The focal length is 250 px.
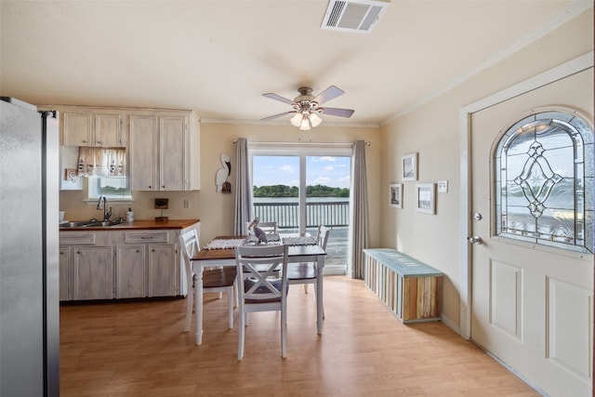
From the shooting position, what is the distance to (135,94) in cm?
294

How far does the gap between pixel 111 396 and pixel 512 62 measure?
3.80 m

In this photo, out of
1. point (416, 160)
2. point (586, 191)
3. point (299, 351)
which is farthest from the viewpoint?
point (416, 160)

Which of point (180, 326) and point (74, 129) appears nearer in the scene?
point (180, 326)

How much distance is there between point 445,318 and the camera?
2.65 metres

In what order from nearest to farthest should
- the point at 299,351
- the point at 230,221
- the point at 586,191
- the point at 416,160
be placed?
the point at 586,191 < the point at 299,351 < the point at 416,160 < the point at 230,221

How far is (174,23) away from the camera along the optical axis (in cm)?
171

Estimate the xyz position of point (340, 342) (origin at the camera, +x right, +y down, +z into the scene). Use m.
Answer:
(0.40, 1.33, 2.32)

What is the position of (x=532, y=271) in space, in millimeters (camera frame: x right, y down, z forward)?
(1685, 527, 1800)

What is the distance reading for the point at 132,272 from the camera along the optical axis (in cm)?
317

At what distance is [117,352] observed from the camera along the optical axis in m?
2.19

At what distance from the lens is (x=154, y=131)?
11.3ft

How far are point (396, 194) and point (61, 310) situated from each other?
14.9 ft

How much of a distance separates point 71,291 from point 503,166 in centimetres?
478

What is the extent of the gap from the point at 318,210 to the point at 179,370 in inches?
113

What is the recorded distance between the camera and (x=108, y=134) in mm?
3373

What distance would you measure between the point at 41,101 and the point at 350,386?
183 inches

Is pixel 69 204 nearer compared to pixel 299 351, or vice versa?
pixel 299 351

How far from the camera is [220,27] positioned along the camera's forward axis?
5.72 ft

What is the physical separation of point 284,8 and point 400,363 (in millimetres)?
2730

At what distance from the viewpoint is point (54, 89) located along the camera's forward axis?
9.15 feet

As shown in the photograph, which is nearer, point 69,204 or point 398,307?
point 398,307

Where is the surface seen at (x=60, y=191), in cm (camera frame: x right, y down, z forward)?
(-329, -9, 348)
